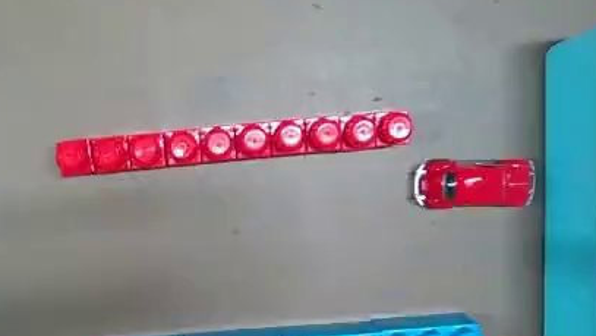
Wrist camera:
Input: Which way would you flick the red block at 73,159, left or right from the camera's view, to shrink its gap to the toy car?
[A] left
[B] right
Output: B
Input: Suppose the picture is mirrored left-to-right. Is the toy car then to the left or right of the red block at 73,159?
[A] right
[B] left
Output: B
